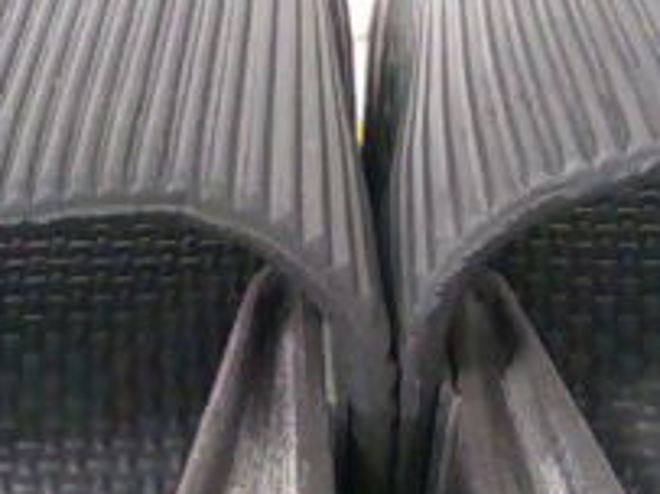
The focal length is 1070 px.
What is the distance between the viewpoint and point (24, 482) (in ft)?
0.352

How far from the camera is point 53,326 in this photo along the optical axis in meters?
0.118

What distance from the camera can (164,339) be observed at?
11.8cm

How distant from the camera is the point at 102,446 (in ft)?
0.361

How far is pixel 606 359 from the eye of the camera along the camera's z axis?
4.51 inches

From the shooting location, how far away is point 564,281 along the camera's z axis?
0.389ft
